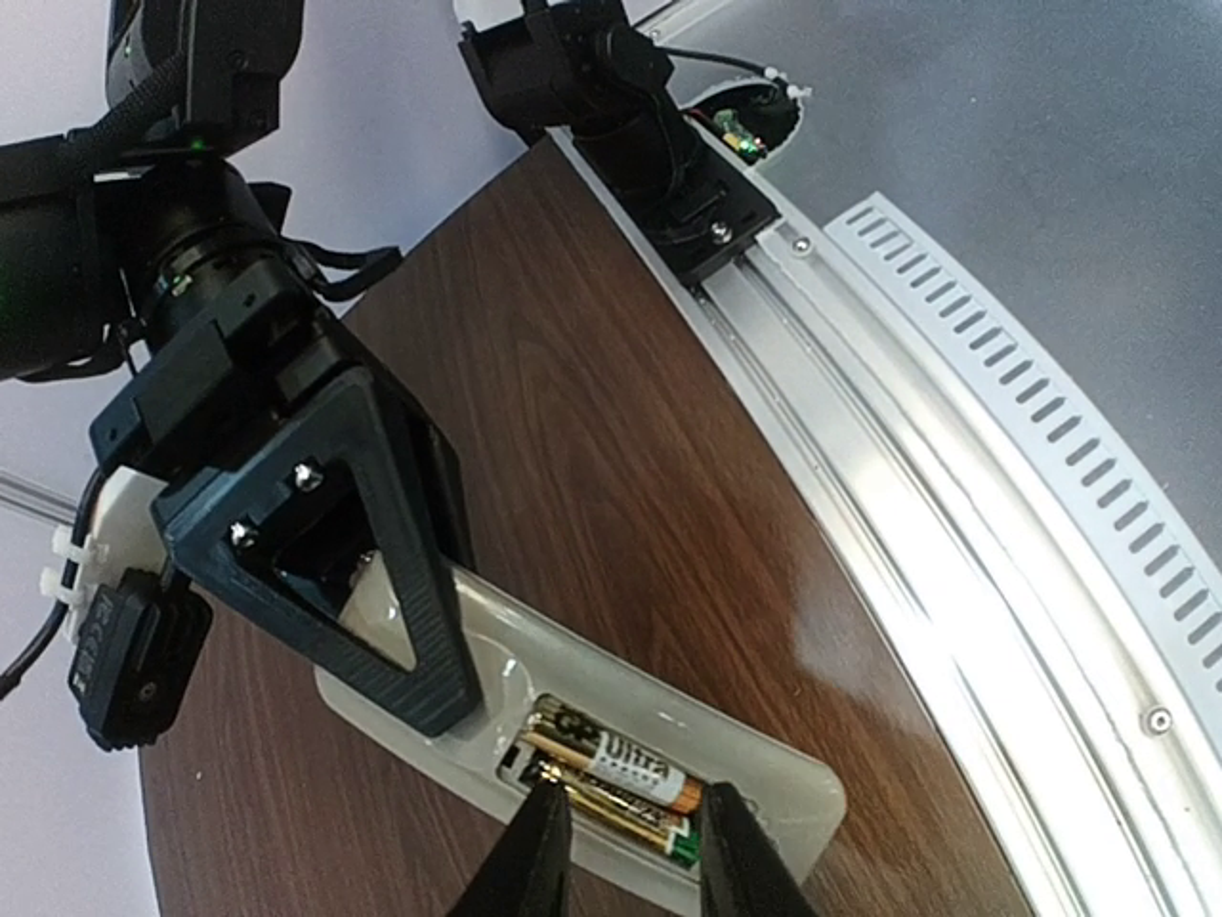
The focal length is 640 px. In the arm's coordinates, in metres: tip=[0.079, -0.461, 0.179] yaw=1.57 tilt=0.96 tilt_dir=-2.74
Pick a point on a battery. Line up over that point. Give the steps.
Battery: at (558, 730)
Spot straight below the gripper: (839, 769)
Offset right in the image ≈ -0.034 m
Offset up in the image ≈ 0.014 m
Image right, in the arm's axes = (cos(yaw), sin(yaw)) = (cos(1.57), sin(1.57)) = (0.001, 1.000)
Image up, in the arm's axes = (-sin(yaw), cos(yaw)) = (-1.000, 0.001)
Move = offset right · image right + offset up · image up = -0.034 · (0.001, 1.000) + 0.014 · (-1.000, 0.001) = (-0.014, -0.034) m
Target = tip + move = (0.079, -0.461) + (-0.014, -0.034) = (0.065, -0.495) m
Distance to move = √((-0.014)² + (-0.034)²) = 0.037 m
Lined up before moving (within 0.02 m)? 0.037 ≥ 0.02, so no
